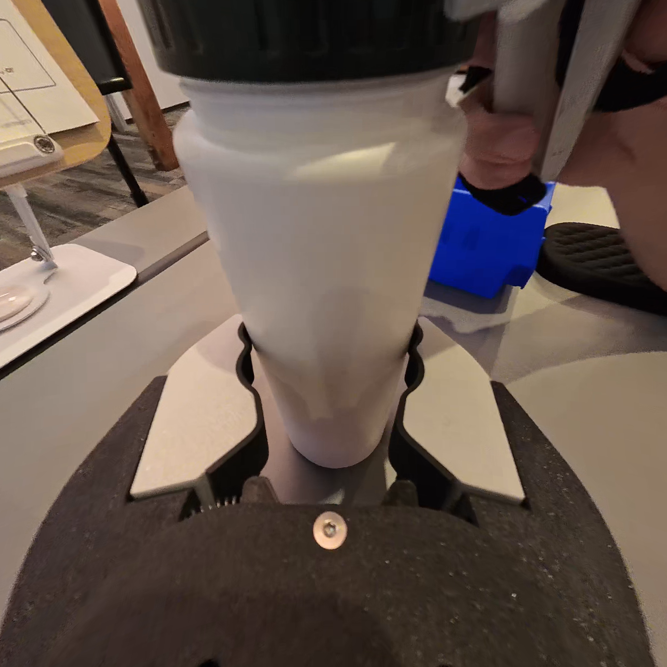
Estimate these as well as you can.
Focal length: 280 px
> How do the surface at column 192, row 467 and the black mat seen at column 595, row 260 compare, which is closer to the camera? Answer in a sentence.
Comparing the surface at column 192, row 467 with the black mat seen at column 595, row 260, the nearer to the camera is the surface at column 192, row 467.
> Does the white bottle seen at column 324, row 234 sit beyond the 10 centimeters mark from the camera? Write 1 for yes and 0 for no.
0
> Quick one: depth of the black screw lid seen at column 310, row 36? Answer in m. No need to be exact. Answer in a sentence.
Seen from the camera, the black screw lid seen at column 310, row 36 lies at a depth of 0.04 meters.
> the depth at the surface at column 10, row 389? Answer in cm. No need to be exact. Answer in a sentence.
The estimated depth of the surface at column 10, row 389 from the camera is 23 centimeters.
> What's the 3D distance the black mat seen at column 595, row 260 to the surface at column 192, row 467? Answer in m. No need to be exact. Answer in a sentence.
The vector from the black mat seen at column 595, row 260 to the surface at column 192, row 467 has a length of 0.40 meters.
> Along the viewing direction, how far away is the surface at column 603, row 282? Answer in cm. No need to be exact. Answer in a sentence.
From the lens, the surface at column 603, row 282 is about 28 centimeters away.
